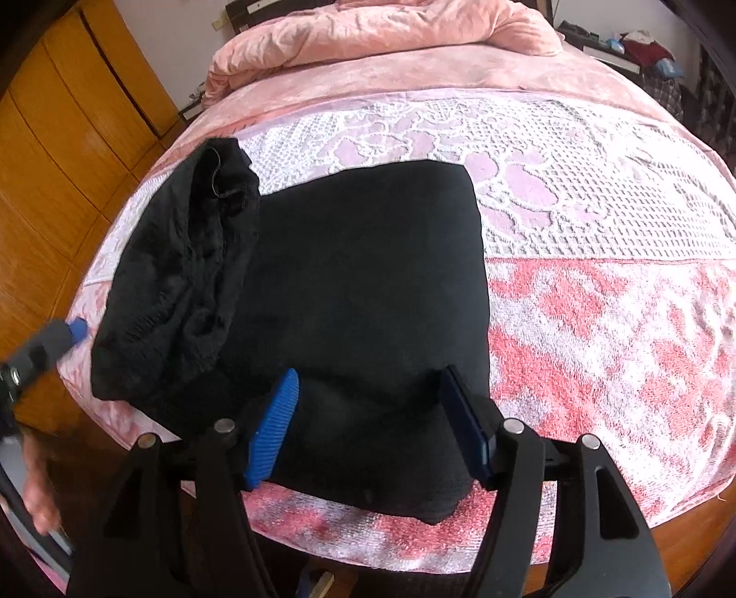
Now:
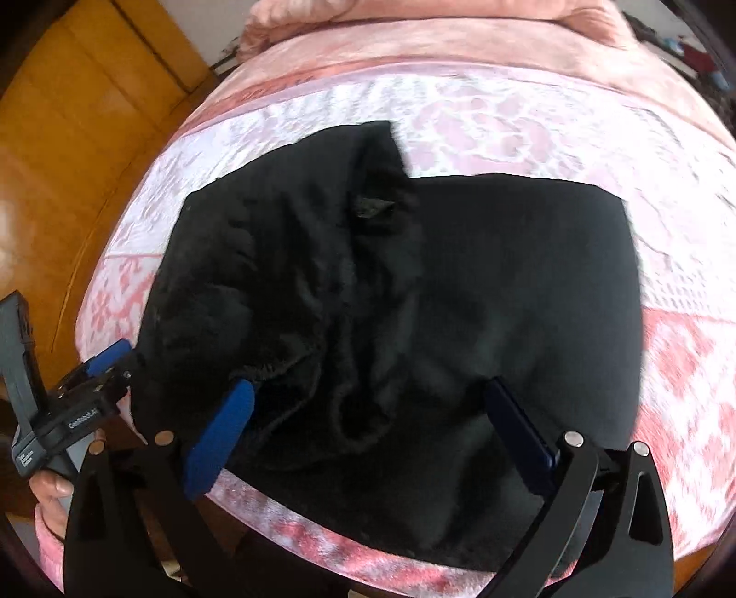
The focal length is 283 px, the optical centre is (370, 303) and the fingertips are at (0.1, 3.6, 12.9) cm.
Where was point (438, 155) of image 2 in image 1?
[331, 172]
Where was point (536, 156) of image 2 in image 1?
[415, 158]
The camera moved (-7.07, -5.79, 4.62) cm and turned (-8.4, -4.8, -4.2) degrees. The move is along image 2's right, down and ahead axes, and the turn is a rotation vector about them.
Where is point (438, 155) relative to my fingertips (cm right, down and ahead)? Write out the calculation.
Match in image 1: (331, 172)
Lens distortion: too large to triangulate
Depth ≈ 23.6 cm
Right of the camera ≈ 6.4 cm
Down from the camera ≈ -14.0 cm
Offset = (right, down, depth) - fingertips = (6.4, -14.0, 23.6) - (0.1, 3.6, 12.9) = (6.3, -17.6, 10.7) cm
If I closed now, would that point be between the fingertips? no
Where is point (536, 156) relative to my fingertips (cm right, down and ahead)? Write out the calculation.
Match in image 1: (415, 158)
Lens distortion: too large to triangulate
Depth ≈ 20.9 cm
Right of the camera ≈ 15.8 cm
Down from the camera ≈ -14.1 cm
Offset = (right, down, depth) - fingertips = (15.8, -14.1, 20.9) - (0.1, 3.6, 12.9) = (15.7, -17.7, 8.0) cm
If I closed now, would that point be between the fingertips? no
